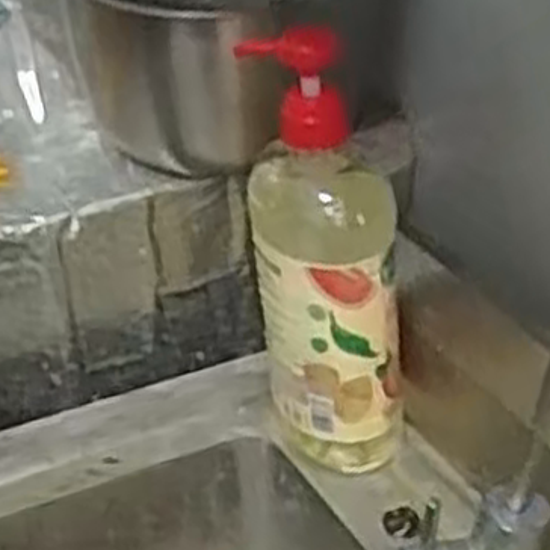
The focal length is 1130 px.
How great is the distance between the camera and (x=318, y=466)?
757 millimetres

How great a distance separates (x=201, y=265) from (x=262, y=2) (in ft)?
0.731

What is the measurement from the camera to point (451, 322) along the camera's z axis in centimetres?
72.6

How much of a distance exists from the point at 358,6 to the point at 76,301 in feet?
0.996

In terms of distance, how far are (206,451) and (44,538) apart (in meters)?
0.124

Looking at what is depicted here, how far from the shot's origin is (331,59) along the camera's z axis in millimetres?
630

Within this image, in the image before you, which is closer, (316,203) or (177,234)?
(316,203)

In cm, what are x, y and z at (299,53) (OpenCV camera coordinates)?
(1.4, -11.9, 62.7)

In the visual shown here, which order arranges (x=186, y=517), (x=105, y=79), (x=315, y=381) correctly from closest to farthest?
(x=315, y=381) → (x=186, y=517) → (x=105, y=79)

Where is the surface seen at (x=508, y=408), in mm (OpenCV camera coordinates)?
(149, 85, 713)

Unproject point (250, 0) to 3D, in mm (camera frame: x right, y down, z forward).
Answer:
(-16, -183, 779)

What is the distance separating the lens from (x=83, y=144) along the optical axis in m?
0.999

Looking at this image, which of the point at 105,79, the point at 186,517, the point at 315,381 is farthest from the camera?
the point at 105,79

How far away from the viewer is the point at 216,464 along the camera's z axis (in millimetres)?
790

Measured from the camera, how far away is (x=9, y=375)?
0.870 m

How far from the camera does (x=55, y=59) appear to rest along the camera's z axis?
42.74 inches

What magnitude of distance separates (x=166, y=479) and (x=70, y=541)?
0.078 m

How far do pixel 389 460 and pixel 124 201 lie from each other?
0.943 feet

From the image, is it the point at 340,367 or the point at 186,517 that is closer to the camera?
the point at 340,367

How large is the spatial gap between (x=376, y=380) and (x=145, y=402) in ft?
0.649

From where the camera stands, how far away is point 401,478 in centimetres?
75.3

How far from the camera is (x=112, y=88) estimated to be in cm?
106.7

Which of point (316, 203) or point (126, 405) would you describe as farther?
point (126, 405)
